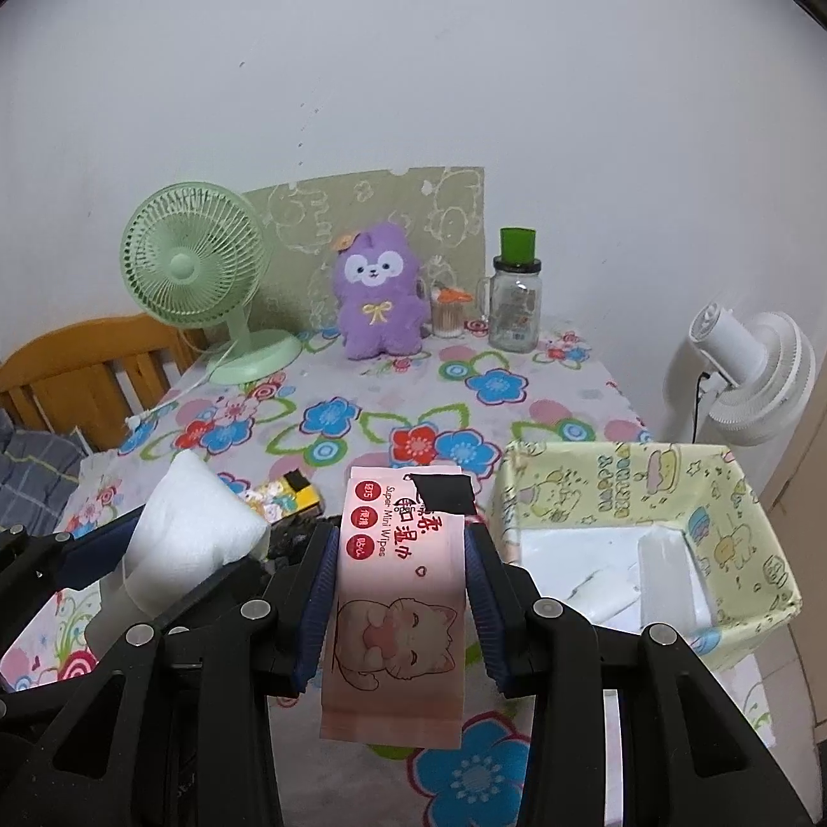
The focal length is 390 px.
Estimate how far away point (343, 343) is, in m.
0.657
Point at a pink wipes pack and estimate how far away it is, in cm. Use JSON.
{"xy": [397, 592], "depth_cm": 10.8}
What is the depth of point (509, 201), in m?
0.563
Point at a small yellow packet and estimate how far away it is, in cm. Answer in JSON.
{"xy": [283, 500], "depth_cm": 34.6}
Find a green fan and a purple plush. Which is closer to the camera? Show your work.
Green fan: pixel (194, 274), depth ≈ 43.2 cm
Purple plush: pixel (378, 293), depth ≈ 56.1 cm
Comparison: 43.2 < 56.1
Closer: green fan
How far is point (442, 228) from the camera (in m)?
0.603
